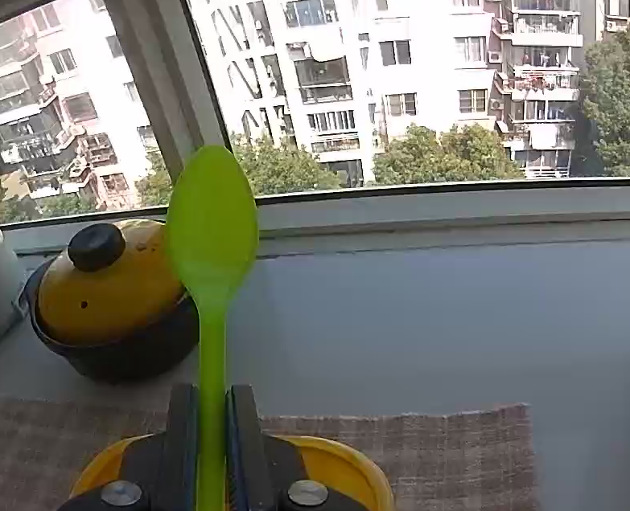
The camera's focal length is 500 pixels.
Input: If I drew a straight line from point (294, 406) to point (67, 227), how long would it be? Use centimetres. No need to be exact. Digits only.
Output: 40
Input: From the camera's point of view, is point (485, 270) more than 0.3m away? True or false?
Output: True
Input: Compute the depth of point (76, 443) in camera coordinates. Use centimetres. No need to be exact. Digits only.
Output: 37
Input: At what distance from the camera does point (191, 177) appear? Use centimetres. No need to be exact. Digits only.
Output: 13
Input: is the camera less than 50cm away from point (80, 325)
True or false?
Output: True
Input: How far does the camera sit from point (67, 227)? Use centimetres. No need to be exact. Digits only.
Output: 59
